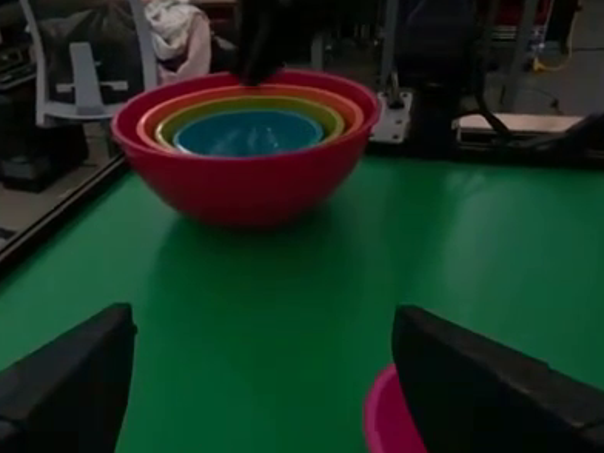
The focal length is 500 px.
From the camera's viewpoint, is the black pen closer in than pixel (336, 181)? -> No black pen in view, so I can't say.
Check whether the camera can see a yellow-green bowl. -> yes
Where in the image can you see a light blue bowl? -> (250, 133)
